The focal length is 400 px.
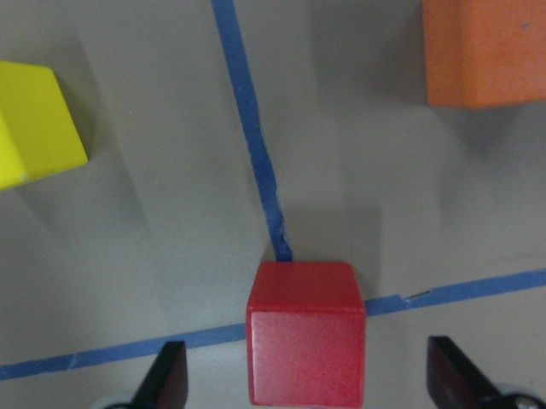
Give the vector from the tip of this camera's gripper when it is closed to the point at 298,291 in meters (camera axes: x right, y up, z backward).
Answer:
(-0.001, 0.019, -0.015)

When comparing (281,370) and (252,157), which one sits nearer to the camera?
(281,370)

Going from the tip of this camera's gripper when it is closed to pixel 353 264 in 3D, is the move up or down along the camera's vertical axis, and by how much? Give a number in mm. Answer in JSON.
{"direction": "up", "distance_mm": 26}

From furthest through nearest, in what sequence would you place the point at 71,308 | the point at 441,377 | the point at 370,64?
the point at 71,308, the point at 370,64, the point at 441,377

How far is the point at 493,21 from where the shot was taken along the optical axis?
0.426ft

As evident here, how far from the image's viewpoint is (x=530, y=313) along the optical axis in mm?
204

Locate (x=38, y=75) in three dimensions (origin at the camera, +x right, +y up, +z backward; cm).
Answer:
(-10.7, 5.9, -17.9)

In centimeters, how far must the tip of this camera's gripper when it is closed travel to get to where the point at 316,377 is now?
1.8

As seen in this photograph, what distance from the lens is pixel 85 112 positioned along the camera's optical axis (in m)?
0.20

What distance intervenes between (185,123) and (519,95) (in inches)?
5.55

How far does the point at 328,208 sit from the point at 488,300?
9.6 cm

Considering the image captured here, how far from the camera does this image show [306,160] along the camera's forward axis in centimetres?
19.5

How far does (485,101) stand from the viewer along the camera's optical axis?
0.445ft

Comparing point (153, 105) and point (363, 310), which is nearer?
point (363, 310)

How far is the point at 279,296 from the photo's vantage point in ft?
0.56

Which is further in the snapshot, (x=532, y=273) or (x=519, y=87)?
(x=532, y=273)

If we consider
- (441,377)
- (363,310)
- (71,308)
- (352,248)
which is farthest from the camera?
(71,308)

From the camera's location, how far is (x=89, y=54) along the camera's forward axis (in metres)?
0.19

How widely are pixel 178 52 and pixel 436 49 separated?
114 mm

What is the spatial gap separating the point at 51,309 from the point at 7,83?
131mm

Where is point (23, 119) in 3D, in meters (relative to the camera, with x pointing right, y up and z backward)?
(-0.103, 0.035, -0.161)

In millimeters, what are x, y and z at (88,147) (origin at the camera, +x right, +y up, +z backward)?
(-94, 29, -201)

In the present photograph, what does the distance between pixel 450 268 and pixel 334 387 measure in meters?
0.09

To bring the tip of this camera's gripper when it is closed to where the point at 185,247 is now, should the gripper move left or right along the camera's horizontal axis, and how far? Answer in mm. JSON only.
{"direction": "left", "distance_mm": 59}

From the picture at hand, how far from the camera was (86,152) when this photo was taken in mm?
202

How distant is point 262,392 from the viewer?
0.17 m
